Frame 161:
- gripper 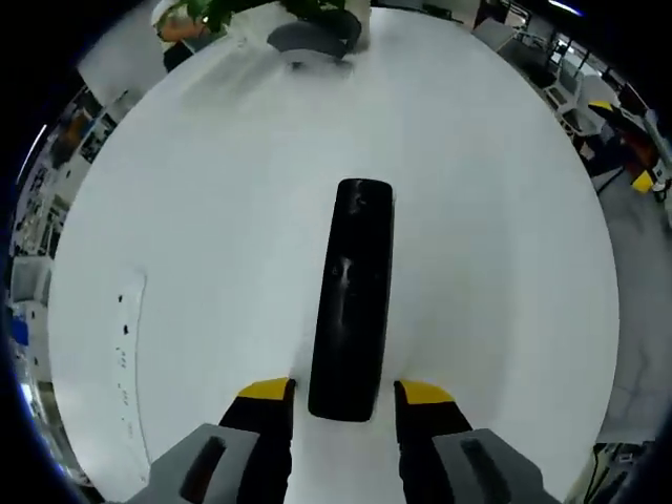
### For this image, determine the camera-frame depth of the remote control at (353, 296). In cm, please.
12.1

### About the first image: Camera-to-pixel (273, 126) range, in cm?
18.8

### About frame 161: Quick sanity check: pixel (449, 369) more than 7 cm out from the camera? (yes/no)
Yes.

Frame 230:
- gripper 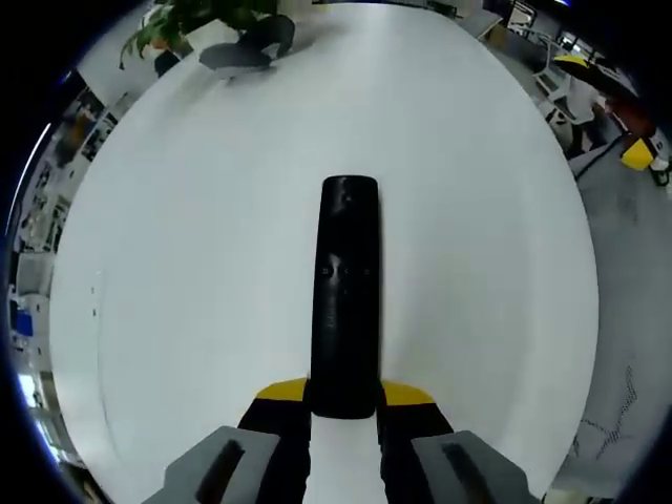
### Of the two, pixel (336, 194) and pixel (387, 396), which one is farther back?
pixel (336, 194)

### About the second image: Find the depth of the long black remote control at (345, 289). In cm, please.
11.7

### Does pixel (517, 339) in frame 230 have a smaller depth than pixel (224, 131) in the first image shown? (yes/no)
Yes.

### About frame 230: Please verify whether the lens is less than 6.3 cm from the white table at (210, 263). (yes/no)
No.

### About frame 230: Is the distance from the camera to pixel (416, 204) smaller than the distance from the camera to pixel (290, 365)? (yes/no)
No.

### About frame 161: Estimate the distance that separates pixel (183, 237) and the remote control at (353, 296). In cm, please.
16.1

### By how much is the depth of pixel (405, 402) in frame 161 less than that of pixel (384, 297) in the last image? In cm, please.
5.5

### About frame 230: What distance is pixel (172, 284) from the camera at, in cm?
14.3

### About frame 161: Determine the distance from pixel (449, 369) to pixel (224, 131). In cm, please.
31.8

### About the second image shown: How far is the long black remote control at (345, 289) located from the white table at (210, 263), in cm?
10.7

